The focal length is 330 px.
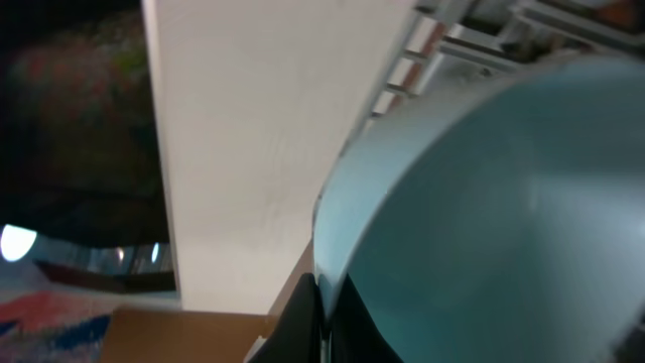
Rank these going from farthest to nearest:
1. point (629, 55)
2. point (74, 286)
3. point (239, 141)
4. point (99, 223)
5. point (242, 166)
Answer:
point (99, 223) → point (74, 286) → point (242, 166) → point (239, 141) → point (629, 55)

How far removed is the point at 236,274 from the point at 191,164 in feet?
1.802

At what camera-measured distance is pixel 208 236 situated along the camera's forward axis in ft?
2.857

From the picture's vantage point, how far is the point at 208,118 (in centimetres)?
55.2

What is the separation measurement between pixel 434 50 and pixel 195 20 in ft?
1.012

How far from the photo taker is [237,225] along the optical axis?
2.704 ft

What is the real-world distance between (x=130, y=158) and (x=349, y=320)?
176.7 centimetres

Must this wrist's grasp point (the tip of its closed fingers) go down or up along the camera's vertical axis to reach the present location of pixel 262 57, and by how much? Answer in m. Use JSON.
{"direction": "up", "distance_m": 0.208}

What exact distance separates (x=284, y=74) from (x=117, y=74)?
1.752m

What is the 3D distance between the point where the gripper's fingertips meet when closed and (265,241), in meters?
0.824

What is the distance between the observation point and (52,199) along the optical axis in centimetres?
138.9

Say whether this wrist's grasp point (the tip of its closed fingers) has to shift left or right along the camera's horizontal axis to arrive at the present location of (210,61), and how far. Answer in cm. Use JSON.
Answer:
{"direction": "left", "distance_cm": 15.6}

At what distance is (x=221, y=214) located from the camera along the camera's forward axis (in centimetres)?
78.6

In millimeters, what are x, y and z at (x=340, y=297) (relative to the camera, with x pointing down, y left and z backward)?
(28, -5, -78)

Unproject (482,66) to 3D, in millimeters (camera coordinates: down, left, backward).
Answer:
(-102, -145, -290)

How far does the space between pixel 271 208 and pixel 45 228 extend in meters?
1.141

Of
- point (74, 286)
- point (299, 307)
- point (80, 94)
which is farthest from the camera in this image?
point (80, 94)

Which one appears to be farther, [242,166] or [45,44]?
[45,44]

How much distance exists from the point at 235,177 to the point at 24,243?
1.051 m

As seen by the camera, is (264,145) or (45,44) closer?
(264,145)

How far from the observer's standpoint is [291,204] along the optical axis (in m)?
0.755

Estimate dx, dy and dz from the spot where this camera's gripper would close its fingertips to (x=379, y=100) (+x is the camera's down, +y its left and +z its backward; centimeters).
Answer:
(-11.9, -6.3, -25.1)

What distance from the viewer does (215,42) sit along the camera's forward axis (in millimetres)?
446

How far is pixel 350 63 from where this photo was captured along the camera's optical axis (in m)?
0.472

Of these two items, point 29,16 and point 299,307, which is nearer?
point 299,307

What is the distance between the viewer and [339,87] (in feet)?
1.657

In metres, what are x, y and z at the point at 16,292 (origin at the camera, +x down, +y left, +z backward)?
(0.426, 1.143, -1.224)
